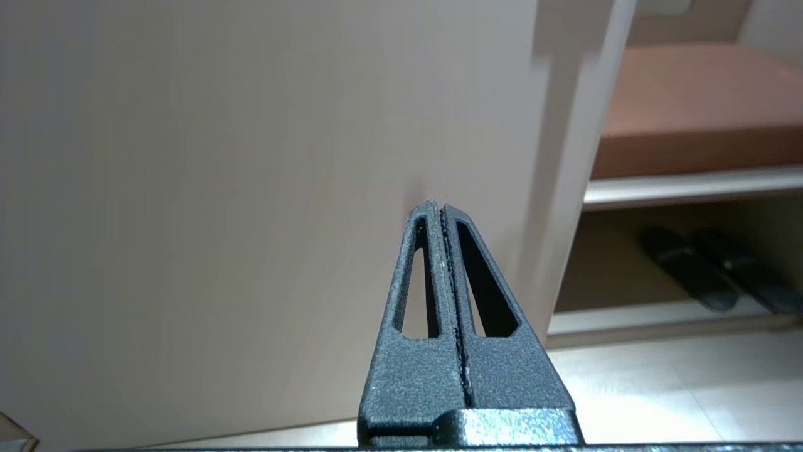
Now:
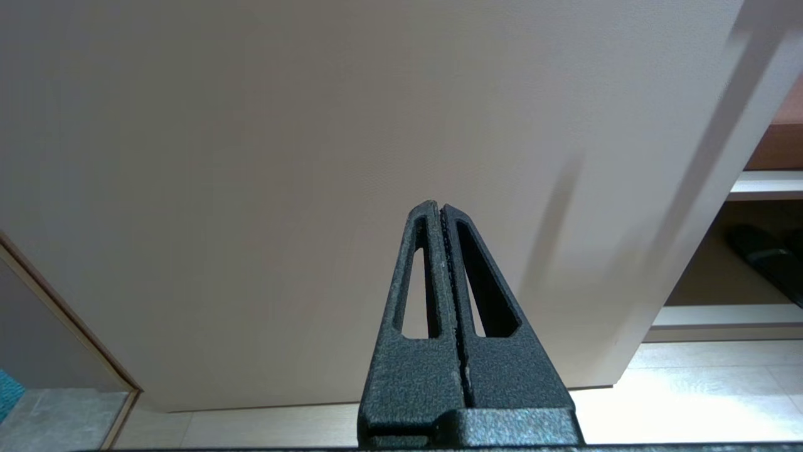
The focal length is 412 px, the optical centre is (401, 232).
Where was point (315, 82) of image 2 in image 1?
[131, 121]
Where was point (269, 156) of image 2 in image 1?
[104, 195]
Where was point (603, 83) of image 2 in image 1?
[422, 108]
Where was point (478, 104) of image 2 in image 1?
[304, 134]
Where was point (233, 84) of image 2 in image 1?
[46, 126]
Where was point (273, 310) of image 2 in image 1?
[152, 345]
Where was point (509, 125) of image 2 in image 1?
[340, 152]
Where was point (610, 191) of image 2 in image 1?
[461, 209]
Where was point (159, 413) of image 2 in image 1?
out of view
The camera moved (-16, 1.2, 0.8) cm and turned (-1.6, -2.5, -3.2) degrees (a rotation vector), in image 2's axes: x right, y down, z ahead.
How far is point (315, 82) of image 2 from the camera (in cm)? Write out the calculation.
Match in image 1: (131, 121)
Lens distortion: small
Corrected for the turn = (131, 121) rotated by (1.6, 2.5, 3.2) degrees = (161, 98)
Disparity in x = 161 − 315 = -154 px
Pixels from centre = 161 − 401 = -240 px
Depth = (focal length × move right − pixels from centre × move ahead) / disparity = (412 × (-16) − (-240) × 0.8) / (-154) = (-6592 − (-192)) / (-154) = -6400 / (-154) = 41.6 cm
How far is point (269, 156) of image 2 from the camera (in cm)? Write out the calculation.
Match in image 1: (104, 195)
Lens distortion: small
Corrected for the turn = (104, 195) rotated by (1.6, 2.5, 3.2) degrees = (132, 169)
Disparity in x = 132 − 269 = -137 px
Pixels from centre = 132 − 401 = -269 px
Depth = (focal length × move right − pixels from centre × move ahead) / disparity = (412 × (-16) − (-269) × 0.8) / (-137) = (-6592 − (-215.2)) / (-137) = -6376.8 / (-137) = 46.5 cm
